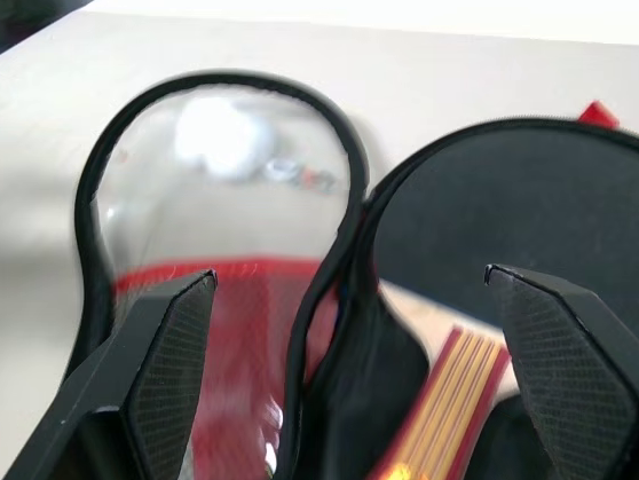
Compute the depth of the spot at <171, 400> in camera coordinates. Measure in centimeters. Depth: 7.4cm.
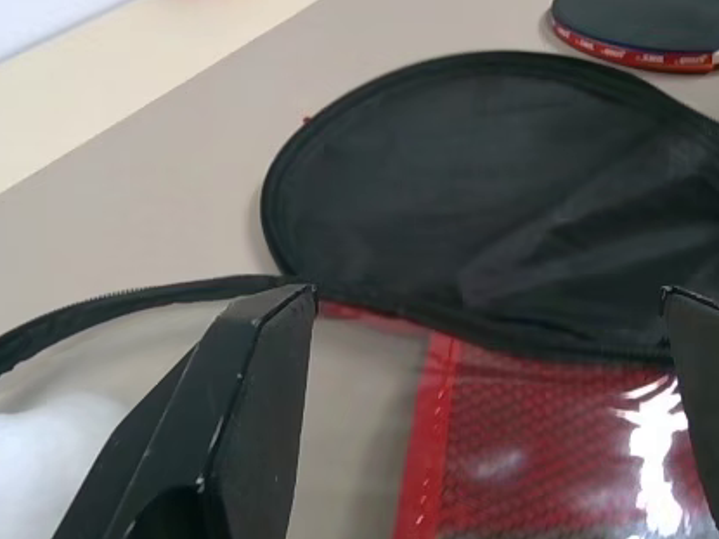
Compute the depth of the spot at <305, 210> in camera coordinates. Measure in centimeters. Depth: 33.6cm.
